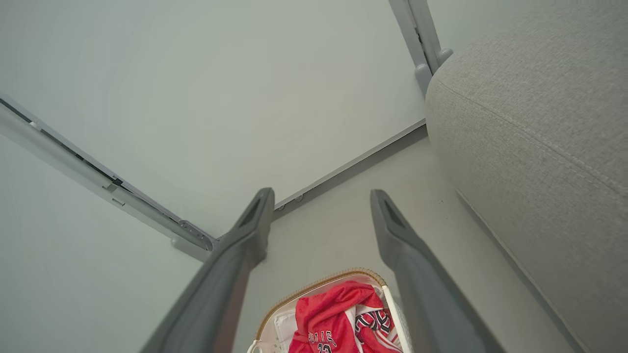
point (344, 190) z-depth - 33.5 in
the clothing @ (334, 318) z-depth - 15.7 in
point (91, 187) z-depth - 26.3 in
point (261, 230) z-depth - 3.6 in
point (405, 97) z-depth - 27.3 in
